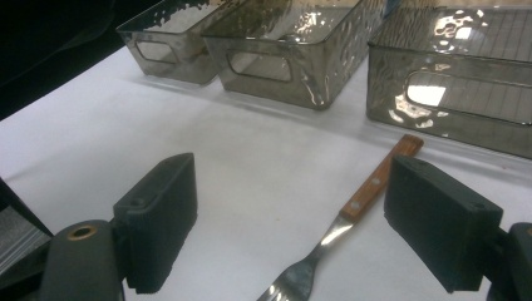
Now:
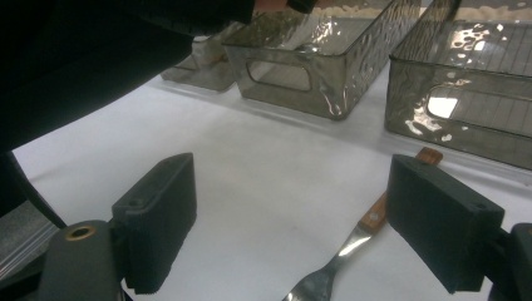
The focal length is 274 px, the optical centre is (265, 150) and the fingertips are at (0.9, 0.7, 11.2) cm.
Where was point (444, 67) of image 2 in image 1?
[424, 52]
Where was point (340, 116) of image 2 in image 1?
[322, 105]
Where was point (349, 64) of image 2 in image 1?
[329, 52]
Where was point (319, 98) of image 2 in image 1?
[301, 88]
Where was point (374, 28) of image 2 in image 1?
[354, 15]
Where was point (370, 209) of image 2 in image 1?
[351, 197]
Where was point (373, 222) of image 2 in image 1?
[354, 211]
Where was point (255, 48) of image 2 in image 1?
[235, 39]
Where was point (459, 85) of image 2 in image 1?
[438, 71]
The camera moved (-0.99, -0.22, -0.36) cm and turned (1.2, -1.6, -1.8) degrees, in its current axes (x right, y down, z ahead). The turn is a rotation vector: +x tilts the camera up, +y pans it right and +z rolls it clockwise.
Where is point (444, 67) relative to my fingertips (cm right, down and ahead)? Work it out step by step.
Match in image 1: (424, 52)
Lens distortion: small, but the parallax is too slight for a reliable depth
Depth ≈ 19.0 cm
Right of the camera ≈ 12.6 cm
Down from the camera ≈ -5.9 cm
From the fingertips = (right, down, depth) - fingertips = (12.6, -5.9, 19.0) - (0.9, 0.7, 11.2) = (11.7, -6.6, 7.8) cm
Between the fingers? no
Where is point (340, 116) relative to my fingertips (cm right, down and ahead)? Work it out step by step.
Match in image 1: (322, 105)
Lens distortion: small
With the camera's turn undone = (322, 105) rotated by (-1.2, 1.6, 1.8) degrees = (331, 113)
Parallax in x = 331 - 340 = -9 px, too small to triangulate
Depth ≈ 28.5 cm
Right of the camera = (x - centre x) × depth / focal length = (340 - 265) × 28.5 / 274 = 7.8 cm
Down from the camera = (y - centre y) × depth / focal length = (116 - 150) × 28.5 / 274 = -3.5 cm
From the fingertips = (right, down, depth) - fingertips = (7.8, -3.5, 28.5) - (0.9, 0.7, 11.2) = (6.9, -4.2, 17.3) cm
Between the fingers? no
